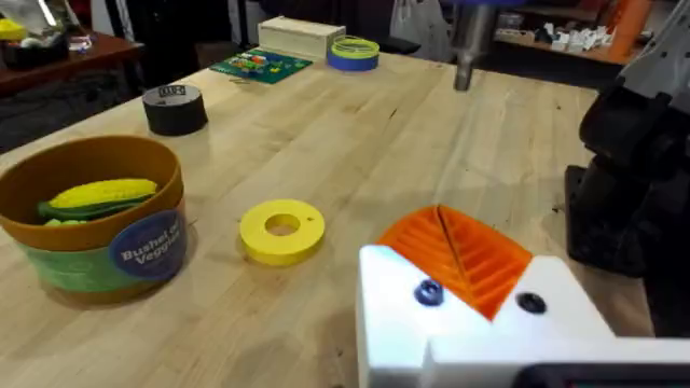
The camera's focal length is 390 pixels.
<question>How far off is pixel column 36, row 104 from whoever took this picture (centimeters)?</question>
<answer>Roughly 271.6 cm from the viewpoint.</answer>
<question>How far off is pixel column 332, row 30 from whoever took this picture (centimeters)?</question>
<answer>Roughly 91.9 cm from the viewpoint.</answer>
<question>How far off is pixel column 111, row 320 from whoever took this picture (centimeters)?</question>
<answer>Roughly 32.8 cm from the viewpoint.</answer>
